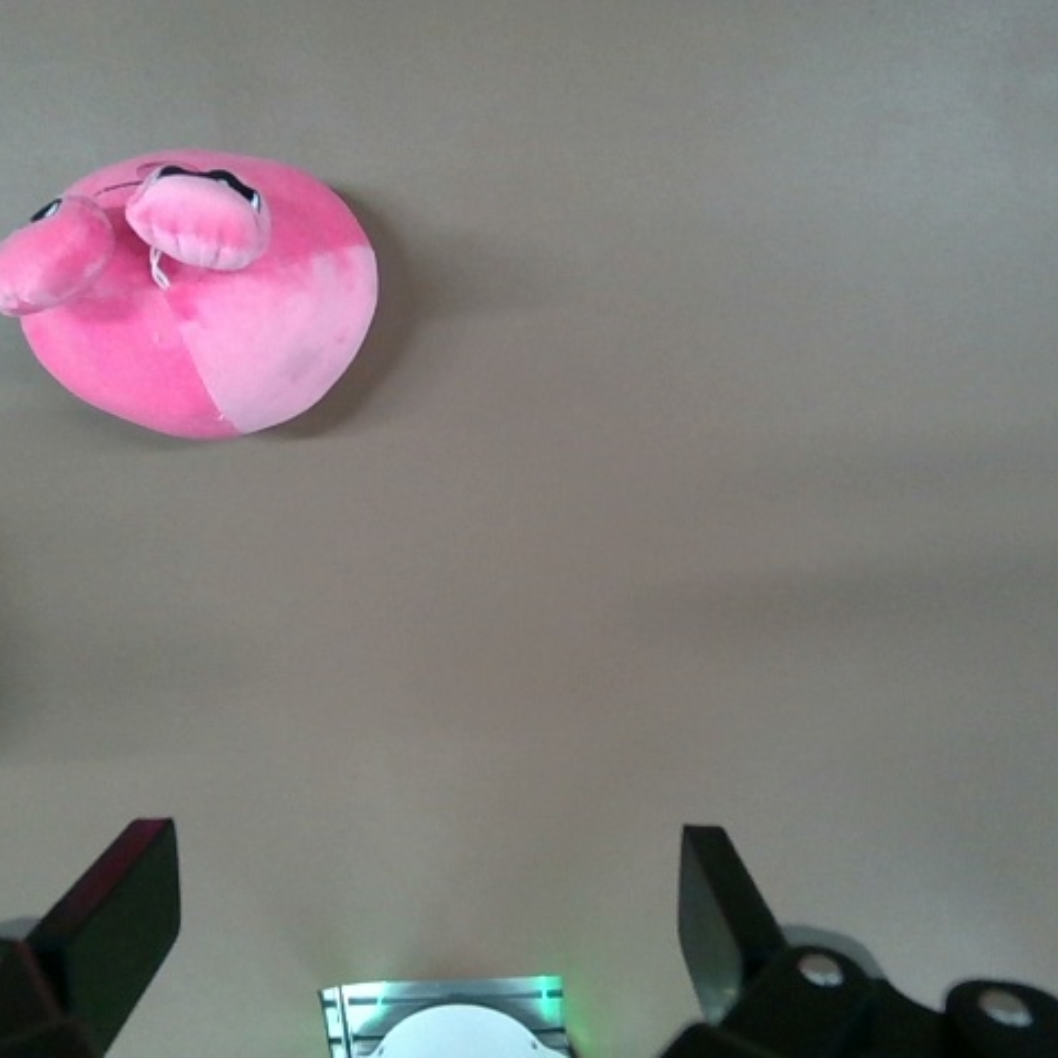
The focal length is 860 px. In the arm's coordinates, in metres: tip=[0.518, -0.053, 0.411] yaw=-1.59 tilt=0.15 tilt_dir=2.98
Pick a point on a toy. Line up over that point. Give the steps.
Toy: pixel (192, 287)
Where the gripper would land: (484, 461)
Offset right in the image ≈ -0.129 m
Offset up in the image ≈ 0.110 m
Image right, in the arm's axes = (cos(yaw), sin(yaw)) = (cos(-1.59), sin(-1.59)) = (-0.019, -1.000)
Image up, in the arm's axes = (-sin(yaw), cos(yaw)) = (1.000, -0.019)
Move = offset right × image right + offset up × image up = -0.129 × (-0.019, -1.000) + 0.110 × (1.000, -0.019) = (0.112, 0.127) m
Target = tip + move = (0.518, -0.053) + (0.112, 0.127) = (0.630, 0.074) m
Length of the move = √(0.112² + 0.127²) = 0.169 m
Already lined up (within 0.02 m)? 0.169 ≥ 0.02, so no
